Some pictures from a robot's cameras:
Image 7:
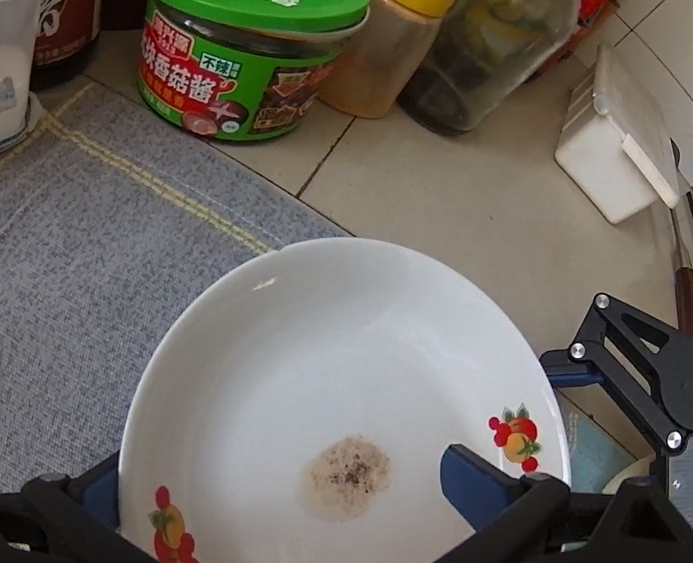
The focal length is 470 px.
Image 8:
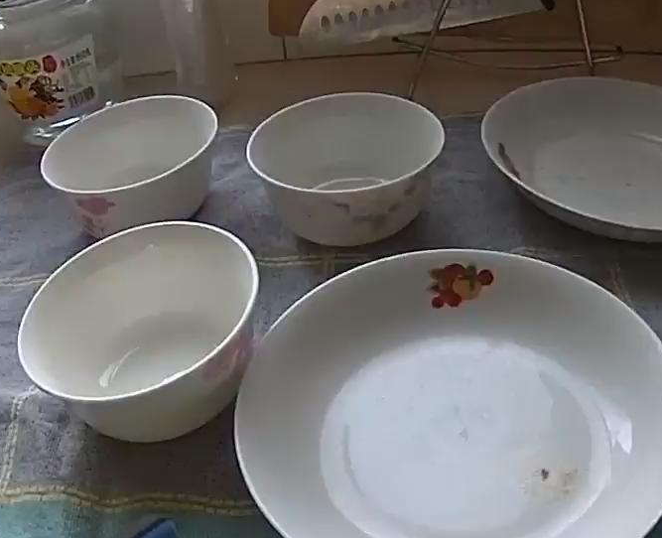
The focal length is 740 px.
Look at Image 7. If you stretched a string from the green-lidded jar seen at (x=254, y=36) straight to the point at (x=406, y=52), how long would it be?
Roughly 10 cm
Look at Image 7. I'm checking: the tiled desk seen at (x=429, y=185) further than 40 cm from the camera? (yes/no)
No
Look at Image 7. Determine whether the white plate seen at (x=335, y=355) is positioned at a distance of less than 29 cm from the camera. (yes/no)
Yes
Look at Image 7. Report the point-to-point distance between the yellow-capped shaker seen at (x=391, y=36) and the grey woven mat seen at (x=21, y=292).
Roughly 21 cm
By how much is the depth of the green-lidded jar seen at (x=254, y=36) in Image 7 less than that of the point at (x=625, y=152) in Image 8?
30 cm
